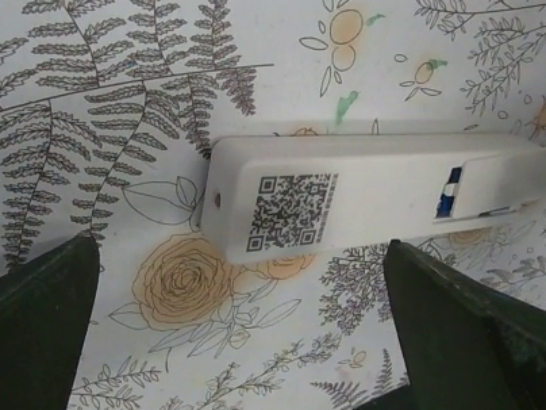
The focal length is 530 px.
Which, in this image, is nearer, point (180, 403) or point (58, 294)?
point (58, 294)

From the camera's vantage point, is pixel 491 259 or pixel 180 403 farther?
pixel 491 259

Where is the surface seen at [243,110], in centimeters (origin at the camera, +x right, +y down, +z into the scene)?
(-0.9, -2.9, 16.2)

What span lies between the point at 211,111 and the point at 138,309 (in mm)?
71

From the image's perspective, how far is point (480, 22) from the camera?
19.8 cm

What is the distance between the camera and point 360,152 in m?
0.17

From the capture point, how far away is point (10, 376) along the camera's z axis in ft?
0.30

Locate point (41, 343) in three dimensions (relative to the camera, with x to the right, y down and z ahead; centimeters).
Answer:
(-4.7, 2.8, 10.7)

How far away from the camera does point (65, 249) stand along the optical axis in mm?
129

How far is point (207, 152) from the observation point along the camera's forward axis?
6.43 inches

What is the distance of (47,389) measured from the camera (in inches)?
4.35

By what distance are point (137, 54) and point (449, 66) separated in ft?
0.40

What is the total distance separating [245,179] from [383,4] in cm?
7.5

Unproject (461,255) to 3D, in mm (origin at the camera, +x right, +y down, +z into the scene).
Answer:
(93, 24, 267)

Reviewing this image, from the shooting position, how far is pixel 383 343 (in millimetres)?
267

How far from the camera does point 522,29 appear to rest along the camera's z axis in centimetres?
21.2

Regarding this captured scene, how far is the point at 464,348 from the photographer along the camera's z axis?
0.318ft

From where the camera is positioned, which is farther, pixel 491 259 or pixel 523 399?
pixel 491 259

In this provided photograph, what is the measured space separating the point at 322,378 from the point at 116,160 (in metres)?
0.16

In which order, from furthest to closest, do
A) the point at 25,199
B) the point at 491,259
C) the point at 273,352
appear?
the point at 491,259, the point at 273,352, the point at 25,199

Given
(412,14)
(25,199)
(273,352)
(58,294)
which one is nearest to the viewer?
(58,294)

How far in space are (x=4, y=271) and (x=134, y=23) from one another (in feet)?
0.26
